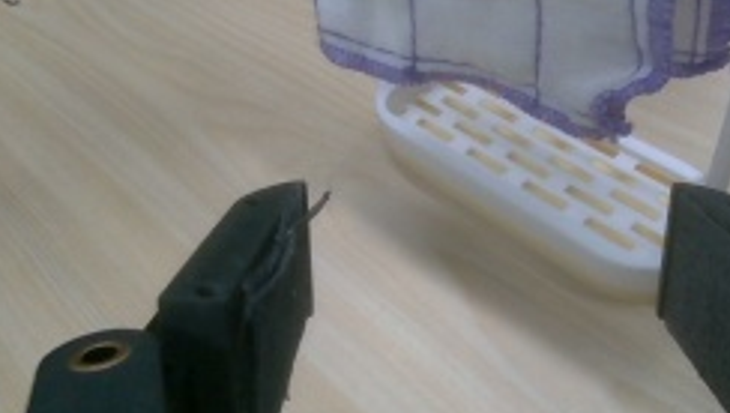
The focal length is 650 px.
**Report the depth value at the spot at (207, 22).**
About 41.2 centimetres

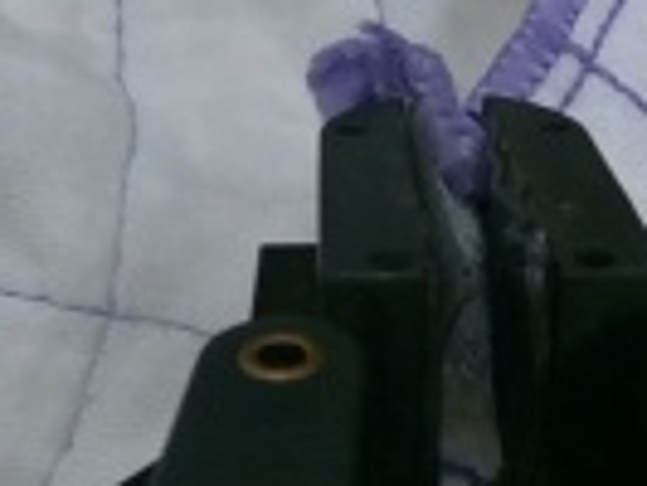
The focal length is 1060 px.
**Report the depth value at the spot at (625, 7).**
About 16.0 centimetres

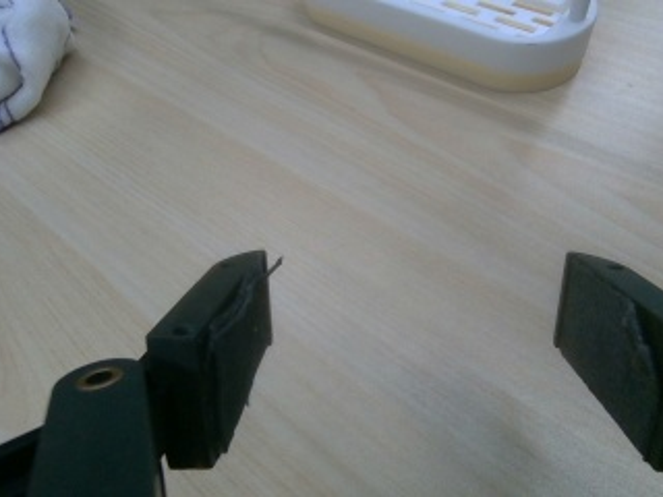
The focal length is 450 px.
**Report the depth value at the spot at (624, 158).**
About 17.3 centimetres

